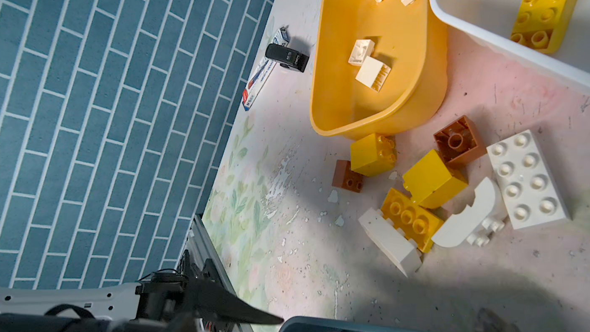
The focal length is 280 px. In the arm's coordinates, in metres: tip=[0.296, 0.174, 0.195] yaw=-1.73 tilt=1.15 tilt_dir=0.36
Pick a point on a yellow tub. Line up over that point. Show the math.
Yellow tub: pixel (354, 111)
Where the gripper would land: (512, 314)
Gap right in the picture ≈ -0.131 m
Gap up in the picture ≈ 0.232 m
Picture right, in the arm's axes = (cos(yaw), sin(yaw)) = (cos(-1.73), sin(-1.73)) = (-0.159, -0.987)
Picture up, in the arm's axes = (-sin(yaw), cos(yaw)) = (0.987, -0.159)
Move = gap right × picture right + gap up × picture up = -0.131 × (-0.159, -0.987) + 0.232 × (0.987, -0.159) = (0.250, 0.092) m
Target = tip + move = (0.296, 0.174) + (0.250, 0.092) = (0.546, 0.266) m
Length of the move = √(0.250² + 0.092²) = 0.266 m
Lined up already (within 0.02 m)? 0.266 ≥ 0.02, so no
